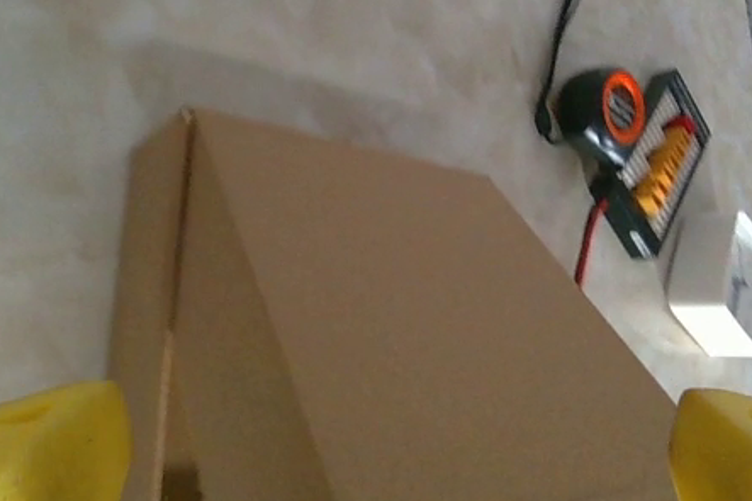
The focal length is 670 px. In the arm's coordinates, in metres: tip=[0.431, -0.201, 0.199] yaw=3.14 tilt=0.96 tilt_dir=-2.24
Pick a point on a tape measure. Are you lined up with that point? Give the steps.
Tape measure: at (605, 102)
Going straight down, the gripper lands at: (44, 370)
Error right in the image ≈ 0.281 m
Error up in the image ≈ 0.151 m
Image right, in the arm's axes = (cos(yaw), sin(yaw)) = (cos(3.14), sin(3.14)) = (-1.000, 0.002)
Image up, in the arm's axes = (-sin(yaw), cos(yaw)) = (-0.002, -1.000)
Move = error right × image right + error up × image up = 0.281 × (-1.000, 0.002) + 0.151 × (-0.002, -1.000) = (-0.281, -0.150) m
New position = tip + move = (0.431, -0.201) + (-0.281, -0.150) = (0.150, -0.351) m
Distance to move = √((-0.281)² + (-0.150)²) = 0.319 m
Lined up (within 0.02 m)? 0.319 ≥ 0.02, so no
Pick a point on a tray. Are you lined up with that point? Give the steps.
Tray: at (657, 167)
Going straight down, the gripper lands at: (44, 370)
Error right in the image ≈ 0.366 m
Error up in the image ≈ 0.128 m
Image right, in the arm's axes = (cos(yaw), sin(yaw)) = (cos(3.14), sin(3.14)) = (-1.000, 0.002)
Image up, in the arm's axes = (-sin(yaw), cos(yaw)) = (-0.002, -1.000)
Move = error right × image right + error up × image up = 0.366 × (-1.000, 0.002) + 0.128 × (-0.002, -1.000) = (-0.366, -0.127) m
New position = tip + move = (0.431, -0.201) + (-0.366, -0.127) = (0.065, -0.328) m
Distance to move = √((-0.366)² + (-0.127)²) = 0.387 m
Lined up (within 0.02 m)? 0.387 ≥ 0.02, so no
